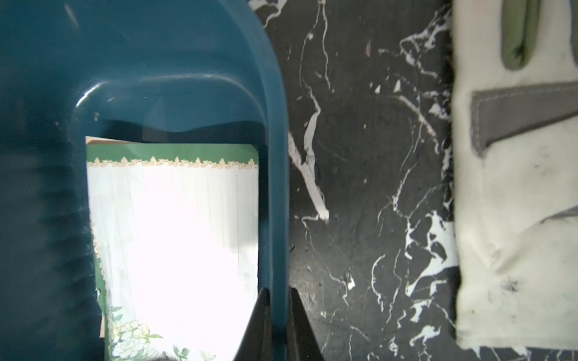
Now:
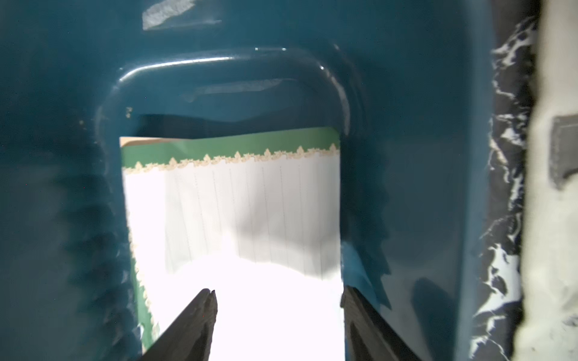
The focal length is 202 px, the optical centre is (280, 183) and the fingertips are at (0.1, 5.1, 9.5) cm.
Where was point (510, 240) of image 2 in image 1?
[445, 207]
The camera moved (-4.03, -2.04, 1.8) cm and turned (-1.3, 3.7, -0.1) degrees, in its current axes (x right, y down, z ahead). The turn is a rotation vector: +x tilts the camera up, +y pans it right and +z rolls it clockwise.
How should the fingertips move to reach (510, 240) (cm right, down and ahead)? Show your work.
Same point in image 1: (445, 207)
Lens distortion: small
With the camera's turn undone = (445, 207) rotated by (1.3, -3.7, 0.1) degrees = (424, 202)
Shift in x = 424 - 510 = -86 px
Pixels from centre = 424 - 280 = 144 px
Depth = (focal length · move right - pixels from centre · move ahead) / shift = (202 · (-4.03) - 144 · 1.8) / (-86) = (-814.06 - 259.2) / (-86) = -1073.26 / (-86) = 12.5 cm
Right of the camera ≈ 14.3 cm
Down from the camera ≈ 3.3 cm
From the fingertips = (right, down, depth) - fingertips = (14.3, 3.3, 12.5) - (0.1, 5.1, 9.5) = (14.2, -1.8, 3.0) cm
Between the fingers? no
